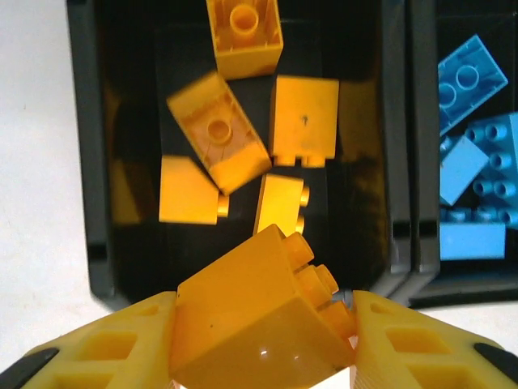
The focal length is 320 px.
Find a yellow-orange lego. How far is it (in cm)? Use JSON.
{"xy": [220, 133], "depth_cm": 16.9}
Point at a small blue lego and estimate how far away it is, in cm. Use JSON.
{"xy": [470, 234], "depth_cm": 16.8}
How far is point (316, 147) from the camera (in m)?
0.16
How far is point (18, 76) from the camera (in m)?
0.18
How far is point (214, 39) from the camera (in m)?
0.14
